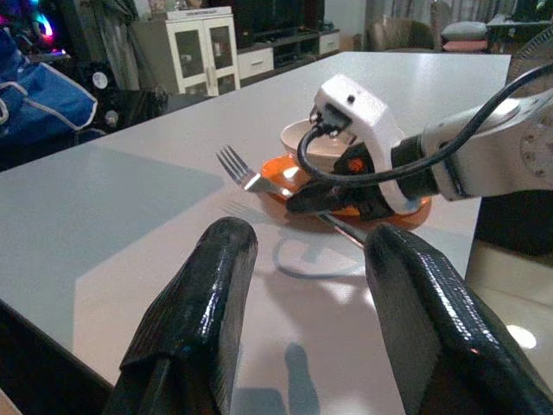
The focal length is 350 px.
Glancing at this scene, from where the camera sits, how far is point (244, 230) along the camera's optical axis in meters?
0.09

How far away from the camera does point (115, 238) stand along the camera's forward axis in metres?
0.37

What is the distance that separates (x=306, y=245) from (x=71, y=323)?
20.8cm

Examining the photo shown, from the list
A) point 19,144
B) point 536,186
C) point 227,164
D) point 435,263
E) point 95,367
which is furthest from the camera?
point 19,144

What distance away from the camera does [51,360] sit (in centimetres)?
26.5

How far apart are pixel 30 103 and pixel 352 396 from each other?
73.0 centimetres

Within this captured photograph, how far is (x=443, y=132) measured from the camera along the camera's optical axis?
221 millimetres

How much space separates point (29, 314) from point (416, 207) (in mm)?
323

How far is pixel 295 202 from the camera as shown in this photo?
0.32 meters

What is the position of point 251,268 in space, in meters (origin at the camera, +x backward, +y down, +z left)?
(-0.102, 0.017, 0.008)

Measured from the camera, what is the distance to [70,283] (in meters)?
0.32

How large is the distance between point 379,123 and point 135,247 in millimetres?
263

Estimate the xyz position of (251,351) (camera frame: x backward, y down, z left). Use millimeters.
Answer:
(-246, 100, 20)

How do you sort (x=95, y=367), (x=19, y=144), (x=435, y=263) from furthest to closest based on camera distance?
(x=19, y=144) → (x=95, y=367) → (x=435, y=263)

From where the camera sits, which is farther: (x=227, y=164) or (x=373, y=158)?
(x=227, y=164)

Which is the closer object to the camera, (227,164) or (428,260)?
(428,260)

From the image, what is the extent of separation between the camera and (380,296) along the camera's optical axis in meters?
0.09

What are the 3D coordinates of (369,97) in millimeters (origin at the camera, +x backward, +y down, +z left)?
(-247, -78, -63)

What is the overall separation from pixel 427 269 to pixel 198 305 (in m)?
0.04

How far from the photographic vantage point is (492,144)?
20.3 centimetres

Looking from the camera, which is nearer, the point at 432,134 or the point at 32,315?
the point at 432,134

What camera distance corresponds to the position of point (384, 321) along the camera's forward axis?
8.9 cm

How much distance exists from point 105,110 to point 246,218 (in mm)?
714
